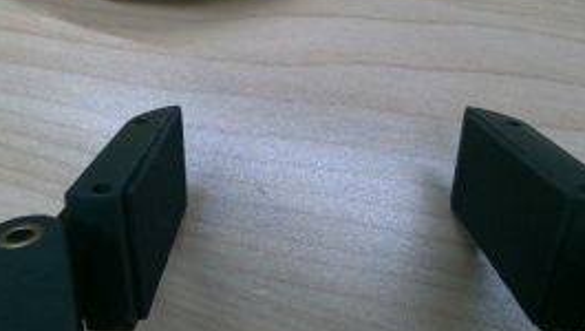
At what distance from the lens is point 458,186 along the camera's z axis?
0.102 m

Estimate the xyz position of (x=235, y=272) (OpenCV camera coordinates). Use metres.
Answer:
(-0.012, 0.023, 0.104)

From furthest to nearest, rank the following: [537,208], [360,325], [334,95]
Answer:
[334,95], [360,325], [537,208]

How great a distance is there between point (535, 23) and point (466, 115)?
0.214ft

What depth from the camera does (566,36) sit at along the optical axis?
0.435 feet

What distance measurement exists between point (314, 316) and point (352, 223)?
2.2cm

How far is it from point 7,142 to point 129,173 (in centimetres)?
6.5

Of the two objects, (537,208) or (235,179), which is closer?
(537,208)

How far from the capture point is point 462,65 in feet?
0.418

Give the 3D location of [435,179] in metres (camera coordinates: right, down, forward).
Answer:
(0.034, 0.003, 0.114)

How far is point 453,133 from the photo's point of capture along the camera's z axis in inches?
4.70

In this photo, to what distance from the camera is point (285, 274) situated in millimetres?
105

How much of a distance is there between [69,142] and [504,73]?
11.3 cm

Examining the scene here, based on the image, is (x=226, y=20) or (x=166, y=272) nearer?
(x=166, y=272)

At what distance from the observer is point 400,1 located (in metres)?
0.136

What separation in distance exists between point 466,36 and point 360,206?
0.059 m

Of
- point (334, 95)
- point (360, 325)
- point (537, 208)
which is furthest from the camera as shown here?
point (334, 95)

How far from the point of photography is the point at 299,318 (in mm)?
101

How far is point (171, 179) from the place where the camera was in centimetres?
8.5

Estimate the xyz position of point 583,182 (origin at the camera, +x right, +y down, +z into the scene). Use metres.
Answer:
(0.040, 0.002, 0.068)

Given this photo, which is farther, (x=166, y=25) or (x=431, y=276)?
(x=166, y=25)

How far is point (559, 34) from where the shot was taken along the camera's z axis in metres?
0.133

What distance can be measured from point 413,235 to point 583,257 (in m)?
0.043
